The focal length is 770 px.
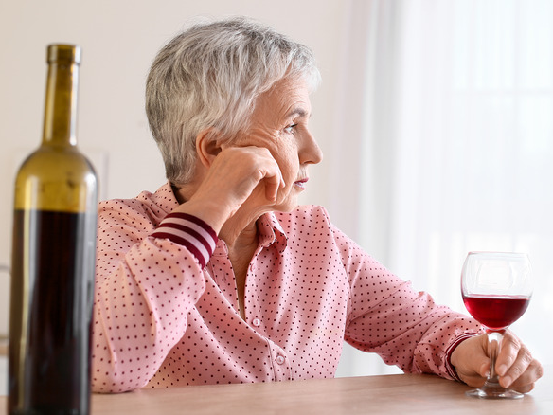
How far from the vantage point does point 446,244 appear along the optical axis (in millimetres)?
3480

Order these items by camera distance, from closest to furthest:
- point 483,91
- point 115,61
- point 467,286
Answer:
1. point 467,286
2. point 483,91
3. point 115,61

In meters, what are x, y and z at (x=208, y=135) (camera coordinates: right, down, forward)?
(-0.15, -0.16, 1.66)

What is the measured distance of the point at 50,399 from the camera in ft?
2.17

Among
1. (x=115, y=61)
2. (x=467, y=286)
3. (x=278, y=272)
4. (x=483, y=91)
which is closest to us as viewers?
(x=467, y=286)

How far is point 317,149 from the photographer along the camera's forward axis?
1677 millimetres

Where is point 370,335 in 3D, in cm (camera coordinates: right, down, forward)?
(21, 29, 175)

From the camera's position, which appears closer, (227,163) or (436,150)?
(227,163)

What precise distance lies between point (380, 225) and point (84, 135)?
5.34 feet

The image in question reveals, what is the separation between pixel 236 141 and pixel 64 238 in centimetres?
102

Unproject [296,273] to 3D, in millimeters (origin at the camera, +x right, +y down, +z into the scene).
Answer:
(45, 144, 1681)

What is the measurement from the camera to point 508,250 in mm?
3298

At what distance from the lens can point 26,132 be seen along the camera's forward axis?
166 inches

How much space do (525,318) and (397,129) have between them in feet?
3.33

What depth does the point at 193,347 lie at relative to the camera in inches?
56.5

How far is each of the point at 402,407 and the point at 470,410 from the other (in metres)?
0.09

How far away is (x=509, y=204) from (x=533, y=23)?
787 mm

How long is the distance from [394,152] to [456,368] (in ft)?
7.51

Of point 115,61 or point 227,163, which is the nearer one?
point 227,163

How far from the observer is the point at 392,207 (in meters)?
3.55

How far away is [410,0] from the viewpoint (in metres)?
3.55

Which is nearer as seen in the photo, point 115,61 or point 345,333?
point 345,333

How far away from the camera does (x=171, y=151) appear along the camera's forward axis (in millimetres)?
1731
